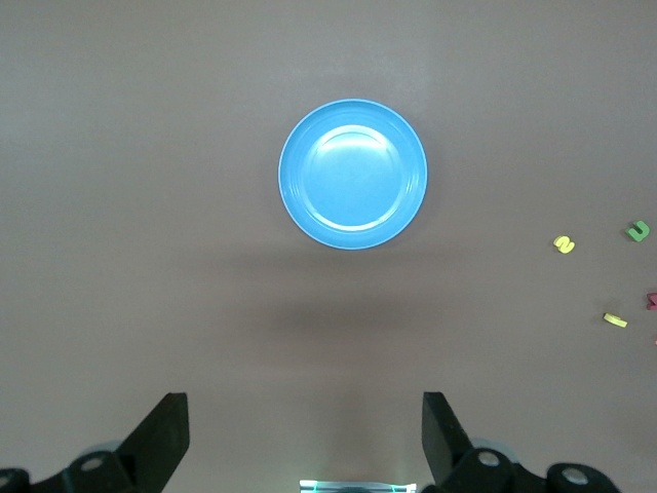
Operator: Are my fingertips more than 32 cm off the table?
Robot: Yes.
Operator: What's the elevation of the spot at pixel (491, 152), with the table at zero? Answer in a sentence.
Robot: The spot at pixel (491, 152) is 0.0 cm above the table.
